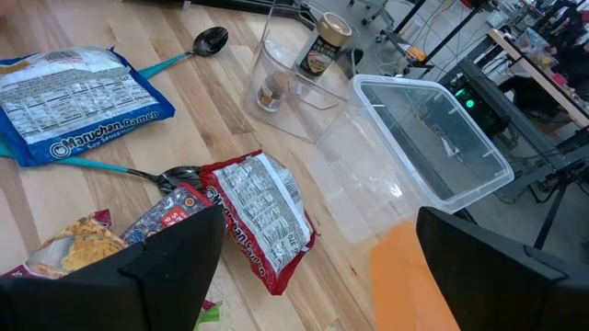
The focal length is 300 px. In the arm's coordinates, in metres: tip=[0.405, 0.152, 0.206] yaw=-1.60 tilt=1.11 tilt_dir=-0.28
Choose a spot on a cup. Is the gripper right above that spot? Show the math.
Cup: at (275, 87)
Where the gripper would land: (193, 330)
Offset right in the image ~ 0.039 m
Offset up in the image ~ 0.312 m
Image right, in the arm's axes = (cos(yaw), sin(yaw)) = (cos(-1.60), sin(-1.60)) = (-0.029, -1.000)
Image up, in the arm's axes = (-sin(yaw), cos(yaw)) = (1.000, -0.029)
Move = offset right * image right + offset up * image up = 0.039 * (-0.029, -1.000) + 0.312 * (1.000, -0.029) = (0.311, -0.048) m
New position = tip + move = (0.405, 0.152) + (0.311, -0.048) = (0.716, 0.104) m
Length of the move = sqrt(0.311**2 + (-0.048)**2) = 0.315 m
Lined up (within 0.02 m)? 0.315 >= 0.02, so no
